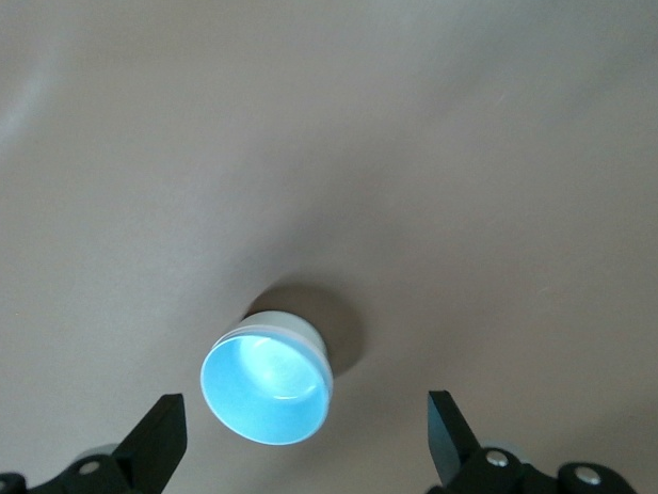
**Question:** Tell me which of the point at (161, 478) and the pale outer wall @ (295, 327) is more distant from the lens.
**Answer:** The pale outer wall @ (295, 327).

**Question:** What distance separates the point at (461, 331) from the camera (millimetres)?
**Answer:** 392 mm.

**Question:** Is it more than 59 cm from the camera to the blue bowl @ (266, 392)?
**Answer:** No.

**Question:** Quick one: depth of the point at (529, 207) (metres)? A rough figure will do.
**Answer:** 0.34 m.

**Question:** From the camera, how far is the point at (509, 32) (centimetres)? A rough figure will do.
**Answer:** 29 cm.

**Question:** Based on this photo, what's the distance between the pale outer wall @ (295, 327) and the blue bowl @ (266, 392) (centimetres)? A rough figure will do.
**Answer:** 9 cm.

